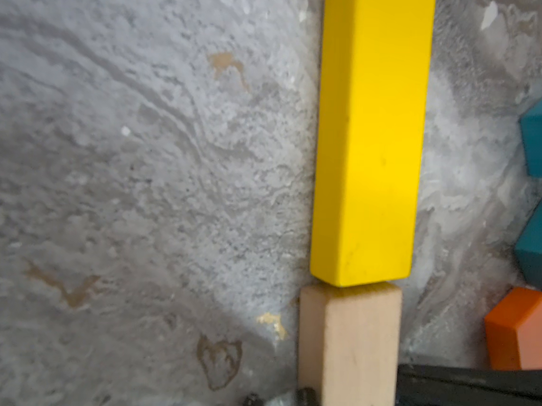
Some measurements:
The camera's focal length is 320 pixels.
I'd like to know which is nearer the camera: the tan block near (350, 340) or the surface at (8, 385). In the comparison between the tan block near (350, 340) and the surface at (8, 385), the closer to the camera is the surface at (8, 385).
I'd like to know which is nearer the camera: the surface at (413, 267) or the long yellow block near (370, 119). In the comparison between the surface at (413, 267) and the long yellow block near (370, 119), the closer to the camera is the long yellow block near (370, 119).
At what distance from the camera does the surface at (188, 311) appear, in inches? The distance from the camera to the surface at (188, 311) is 3.2 in.
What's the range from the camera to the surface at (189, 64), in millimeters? The surface at (189, 64) has a depth from the camera of 78 mm.
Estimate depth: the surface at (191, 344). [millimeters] The surface at (191, 344) appears at a camera distance of 83 mm.
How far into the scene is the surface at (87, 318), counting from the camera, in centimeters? From where the picture was taken, the surface at (87, 318) is about 7.2 cm away.
